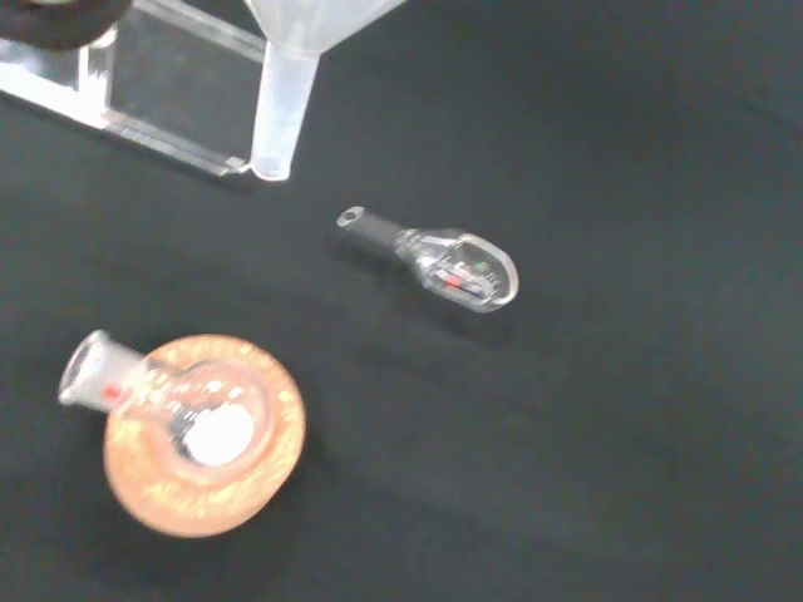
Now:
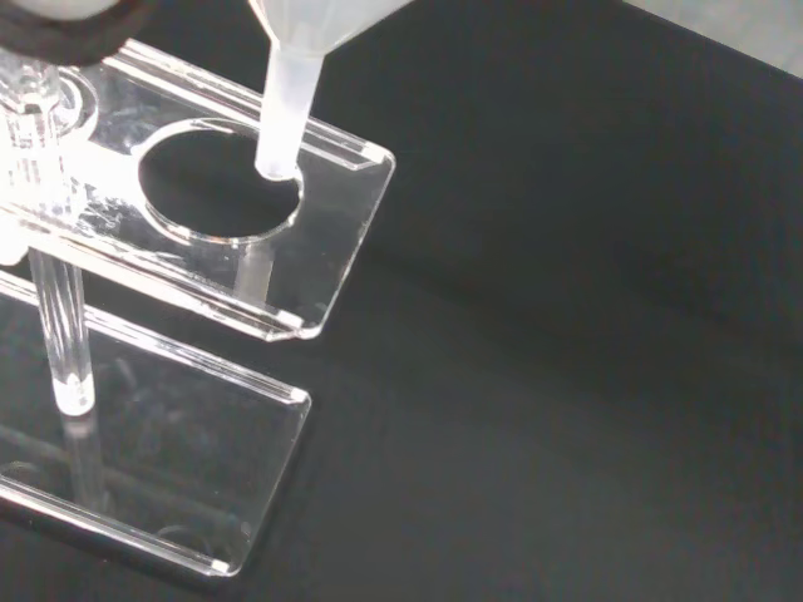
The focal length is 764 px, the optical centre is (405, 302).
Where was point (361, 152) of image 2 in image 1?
out of view
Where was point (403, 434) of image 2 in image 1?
[367, 93]
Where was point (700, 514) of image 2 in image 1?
[596, 169]
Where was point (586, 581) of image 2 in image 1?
[512, 201]
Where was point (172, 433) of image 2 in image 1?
[179, 70]
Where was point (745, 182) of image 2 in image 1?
out of view
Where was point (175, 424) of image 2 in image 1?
[180, 64]
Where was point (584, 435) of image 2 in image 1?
[508, 109]
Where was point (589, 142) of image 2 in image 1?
out of view
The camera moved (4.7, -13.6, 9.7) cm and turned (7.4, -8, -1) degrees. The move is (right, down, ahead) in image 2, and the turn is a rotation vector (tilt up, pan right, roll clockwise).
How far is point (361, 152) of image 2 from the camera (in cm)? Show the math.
Same point in image 1: out of view, so can't triangulate
Depth by eye ≈ 23.6 cm
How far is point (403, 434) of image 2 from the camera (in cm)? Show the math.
Same point in image 1: (367, 93)
Lens distortion: small
Corrected for the turn = (367, 93) rotated by (-7.4, 8, 1) degrees = (476, 196)
Disparity in y = 196 - 434 = -238 px
Pixels from centre = 196 - 302 = -106 px
Depth = (focal length × move down - pixels from centre × move ahead) / disparity = (764 × (-13.6) - (-106) × 9.7) / (-238) = (-10390.4 - (-1028.2)) / (-238) = -9362.2 / (-238) = 39.3 cm
